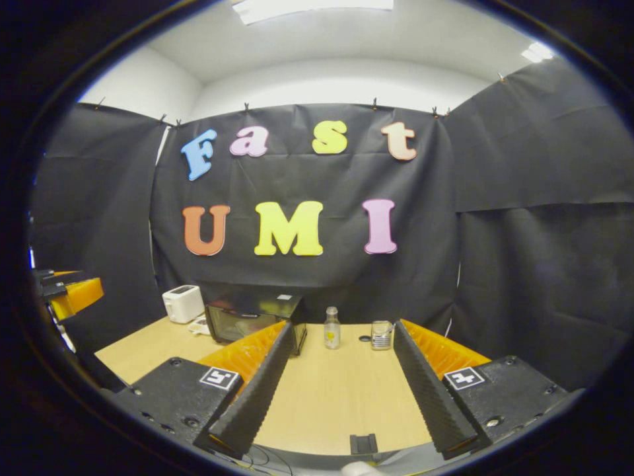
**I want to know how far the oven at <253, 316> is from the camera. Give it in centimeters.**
63.0 cm.

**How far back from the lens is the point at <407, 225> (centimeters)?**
100.2 cm.

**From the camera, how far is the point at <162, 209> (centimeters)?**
97.9 cm.

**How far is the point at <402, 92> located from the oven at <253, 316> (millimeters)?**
1687 mm.

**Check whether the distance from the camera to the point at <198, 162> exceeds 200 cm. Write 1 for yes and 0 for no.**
0

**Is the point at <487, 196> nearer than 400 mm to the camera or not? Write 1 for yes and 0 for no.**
0

